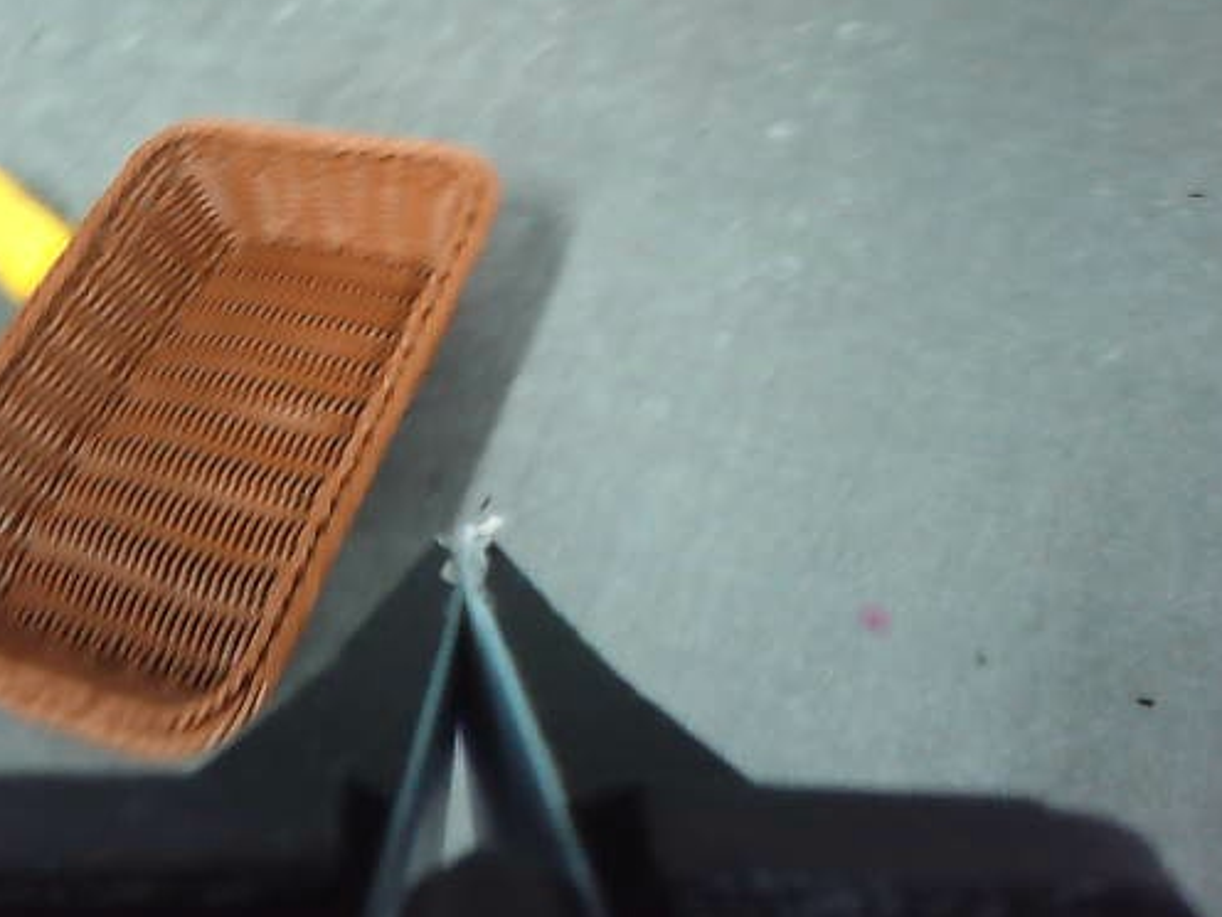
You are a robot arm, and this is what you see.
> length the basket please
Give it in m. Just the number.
0.276
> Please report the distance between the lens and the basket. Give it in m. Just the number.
0.474
